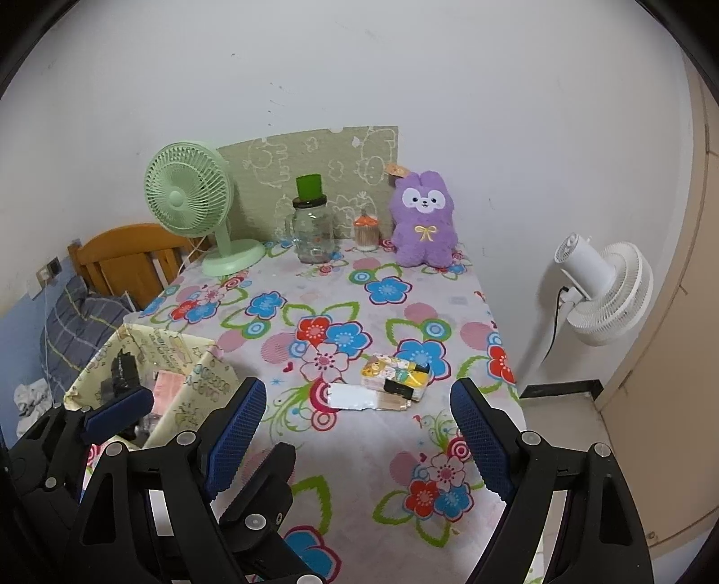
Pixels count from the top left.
Input: From the camera, how far is the point at (274,462)?
Output: 9.3 cm.
Input: Estimate the real-world distance between the point at (572,304) and the point at (274,462).
Output: 73.8 cm.
Input: So how far away from us is the point at (333,249) in this picture?
Output: 61.0 cm.
Input: am i right that the point at (572,304) is further from camera than the point at (395,542)
Return a boolean.
Output: True
Input: How far away does the point at (263,281) sit from the point where this was shot?
Output: 55.3 cm.
